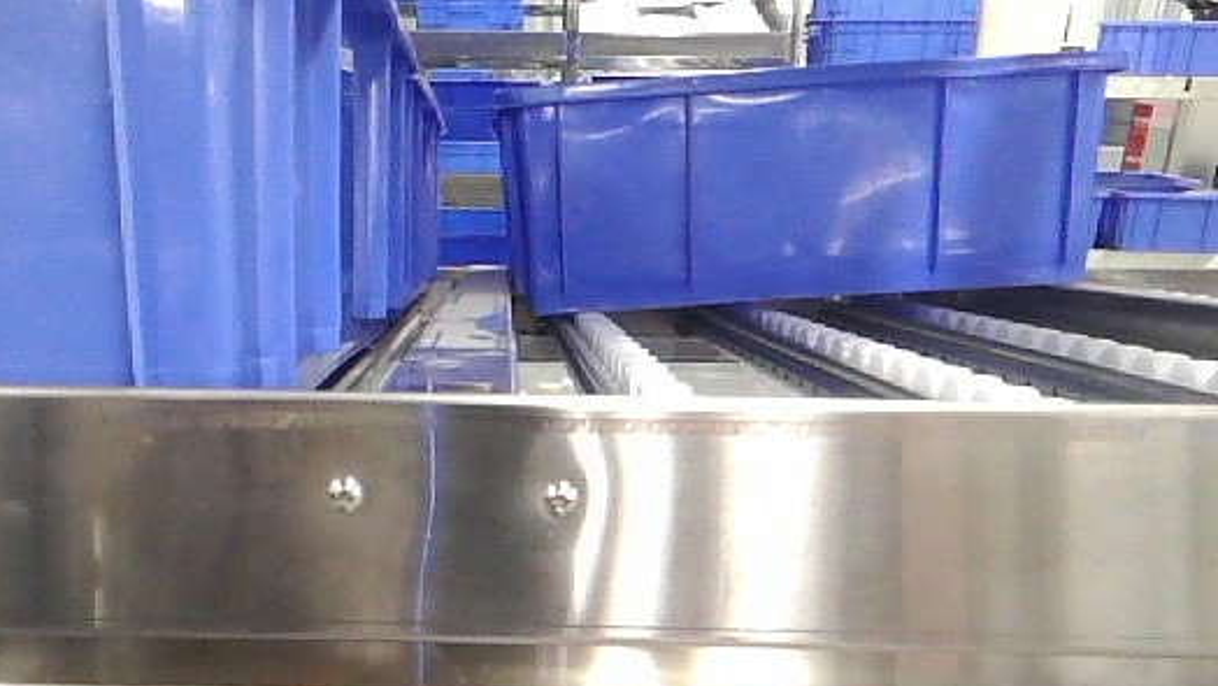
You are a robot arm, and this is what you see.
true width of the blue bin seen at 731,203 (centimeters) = 17.3
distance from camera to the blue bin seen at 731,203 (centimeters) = 90.3
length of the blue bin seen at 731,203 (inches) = 17.9
